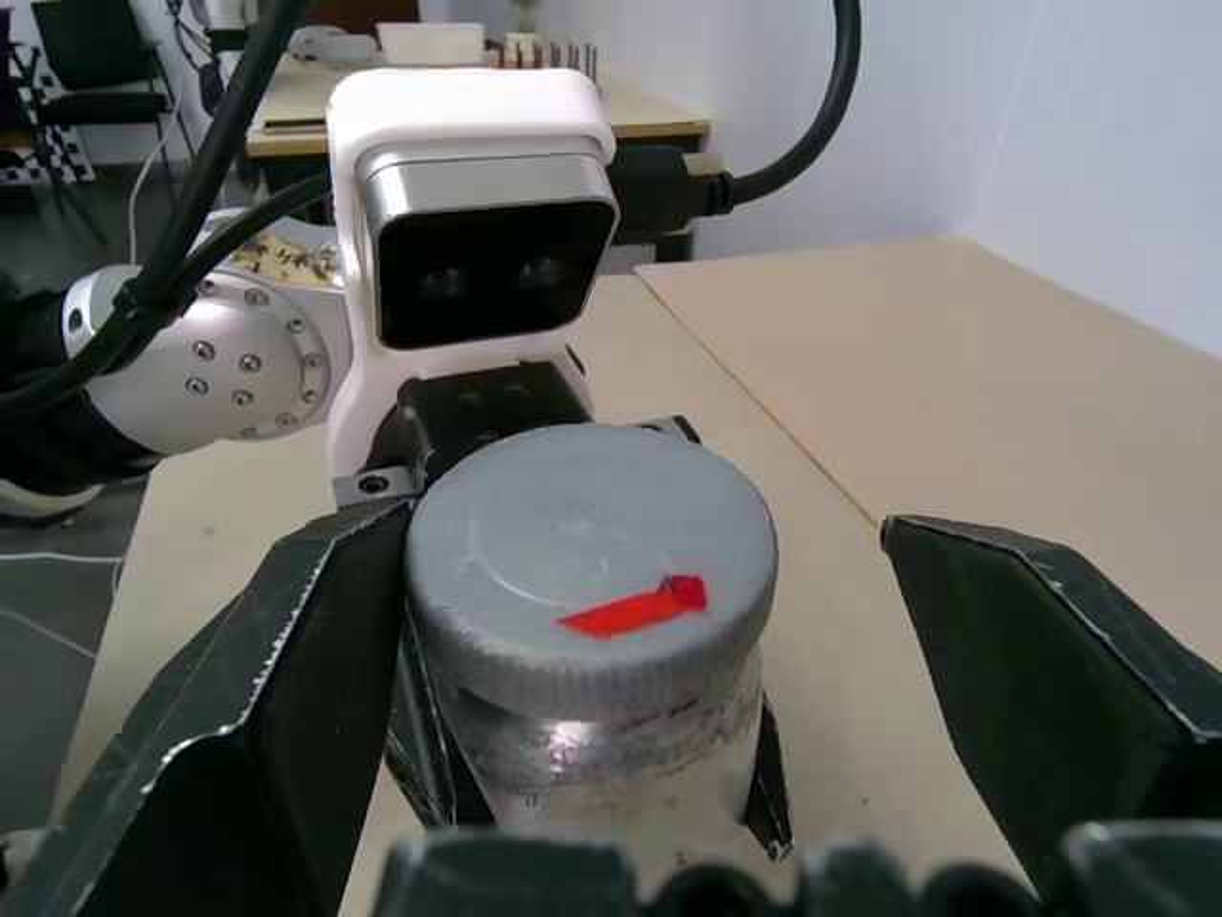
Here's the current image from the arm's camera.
depth to the grey ribbed lid at <594, 554>: 4 in
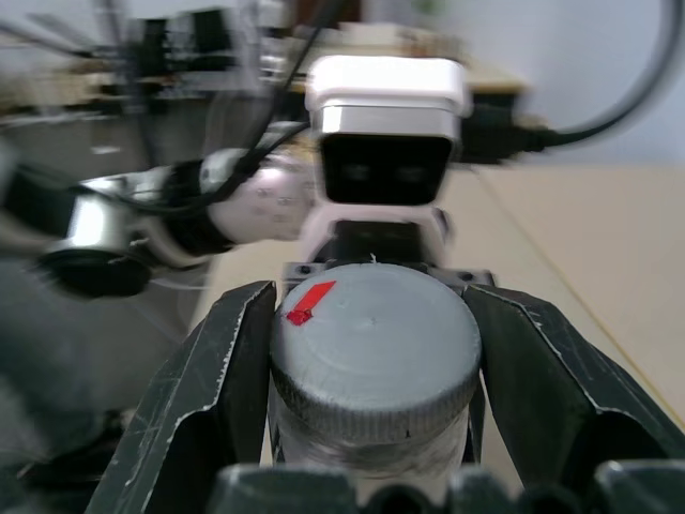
depth to the lid at <374, 347>: 3 in
